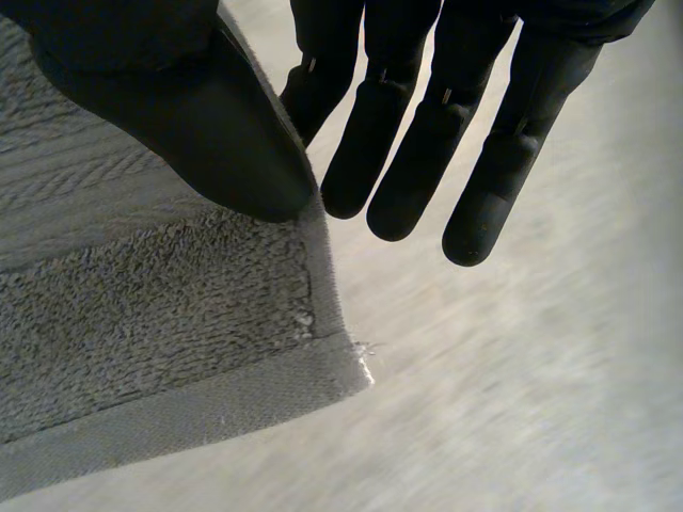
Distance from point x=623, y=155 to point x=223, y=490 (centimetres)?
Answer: 100.1 centimetres
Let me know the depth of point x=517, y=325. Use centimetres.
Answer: 73.3 centimetres
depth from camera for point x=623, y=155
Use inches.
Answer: 35.9 inches
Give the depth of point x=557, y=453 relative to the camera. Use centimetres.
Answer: 74.9 centimetres
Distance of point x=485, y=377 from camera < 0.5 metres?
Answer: No
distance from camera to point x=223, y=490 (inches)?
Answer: 20.2 inches
